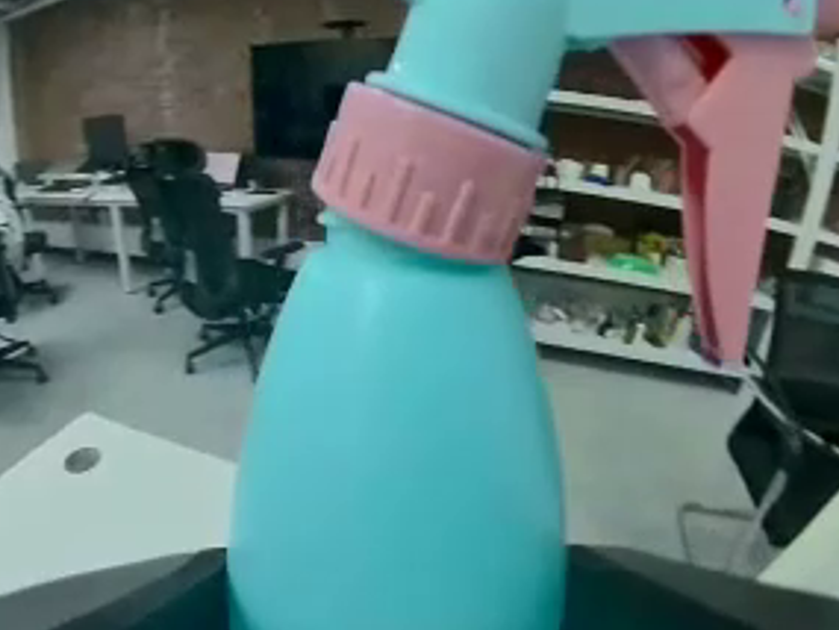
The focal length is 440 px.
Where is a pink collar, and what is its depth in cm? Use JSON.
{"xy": [431, 172], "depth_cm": 5.6}
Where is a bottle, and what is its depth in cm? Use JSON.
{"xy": [401, 493], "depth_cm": 6.0}
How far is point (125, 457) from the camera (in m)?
0.59
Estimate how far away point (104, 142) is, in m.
3.10
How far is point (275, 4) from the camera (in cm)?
276.3
